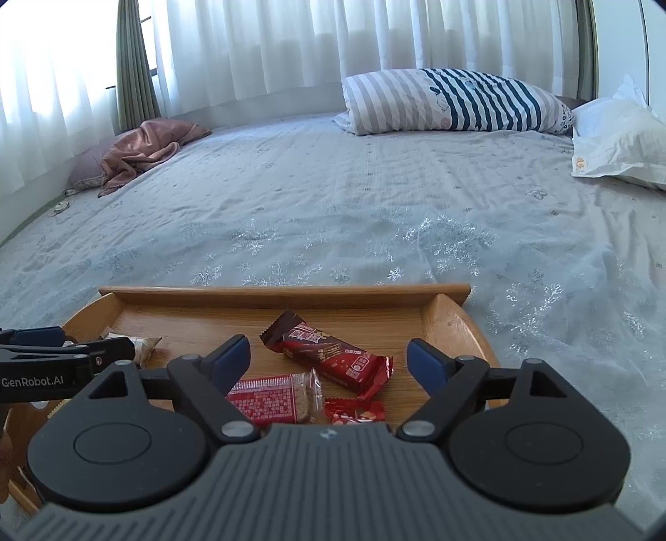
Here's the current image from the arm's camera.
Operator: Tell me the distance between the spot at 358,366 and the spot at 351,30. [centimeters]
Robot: About 145.3 centimeters.
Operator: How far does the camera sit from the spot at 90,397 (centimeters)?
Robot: About 6.1 centimeters.
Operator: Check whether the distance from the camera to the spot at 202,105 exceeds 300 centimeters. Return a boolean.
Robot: False
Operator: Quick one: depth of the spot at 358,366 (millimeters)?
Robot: About 189 millimeters.
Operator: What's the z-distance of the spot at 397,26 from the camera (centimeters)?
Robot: About 106.2 centimeters.
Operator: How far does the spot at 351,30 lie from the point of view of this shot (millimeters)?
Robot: About 1102 millimeters.
